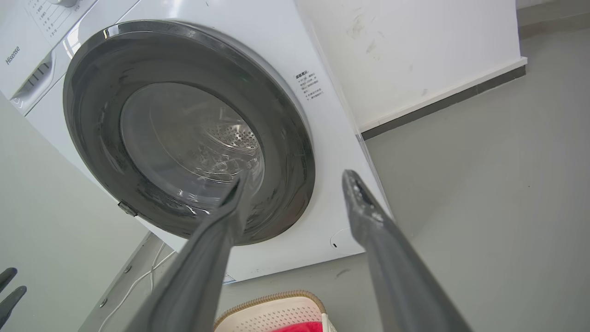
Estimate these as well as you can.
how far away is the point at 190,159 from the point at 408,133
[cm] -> 85.7
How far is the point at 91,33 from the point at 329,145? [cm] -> 45.5
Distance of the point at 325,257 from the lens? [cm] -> 64.3
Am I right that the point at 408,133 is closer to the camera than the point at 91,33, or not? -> no
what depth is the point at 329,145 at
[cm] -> 42.7
